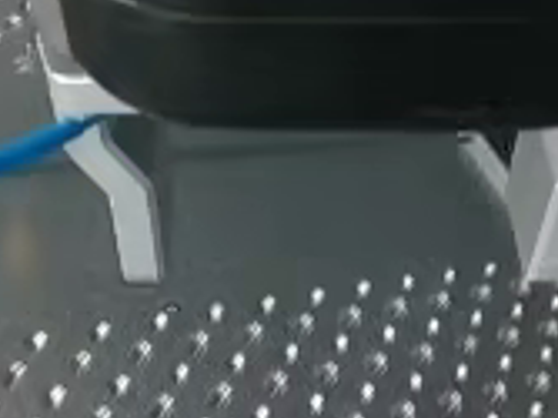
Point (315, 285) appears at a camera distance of 36 centimeters.
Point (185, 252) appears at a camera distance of 35 centimeters.
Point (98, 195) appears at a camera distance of 35 centimeters.
